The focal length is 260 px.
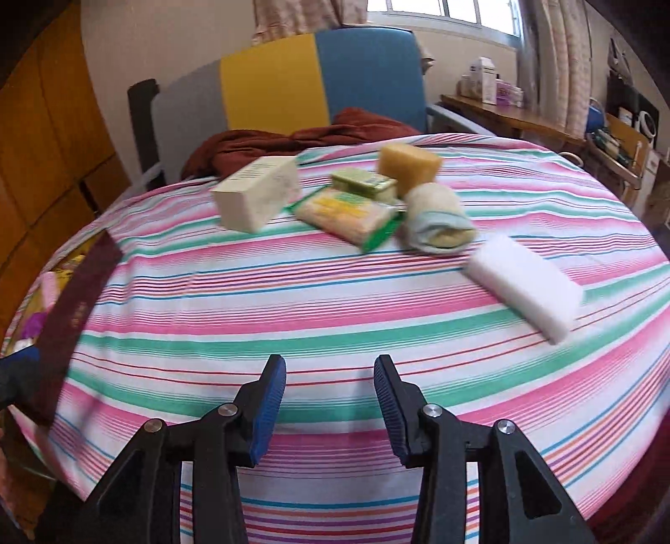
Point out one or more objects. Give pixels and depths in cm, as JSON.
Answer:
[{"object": "white box", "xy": [256, 197], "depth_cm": 23.9}]

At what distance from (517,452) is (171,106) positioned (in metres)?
1.29

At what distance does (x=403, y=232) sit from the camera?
22.8cm

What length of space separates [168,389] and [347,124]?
659 mm

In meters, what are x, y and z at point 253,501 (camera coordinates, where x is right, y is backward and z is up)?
(-0.039, -0.096, -0.109)

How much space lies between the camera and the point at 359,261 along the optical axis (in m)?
0.21

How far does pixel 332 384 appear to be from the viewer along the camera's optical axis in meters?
0.14

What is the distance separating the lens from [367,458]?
10.8cm

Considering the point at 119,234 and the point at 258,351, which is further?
the point at 119,234

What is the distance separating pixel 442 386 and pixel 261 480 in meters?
0.11

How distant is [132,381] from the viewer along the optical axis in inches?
5.84

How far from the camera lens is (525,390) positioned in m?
0.11

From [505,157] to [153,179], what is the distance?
3.995 feet

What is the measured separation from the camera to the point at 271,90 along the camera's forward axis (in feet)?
2.33

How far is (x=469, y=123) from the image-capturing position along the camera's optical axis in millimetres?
554

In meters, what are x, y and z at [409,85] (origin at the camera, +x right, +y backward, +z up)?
(0.299, -0.685, 0.764)

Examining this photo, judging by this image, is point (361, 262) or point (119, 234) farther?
point (119, 234)

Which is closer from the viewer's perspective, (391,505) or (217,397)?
(391,505)
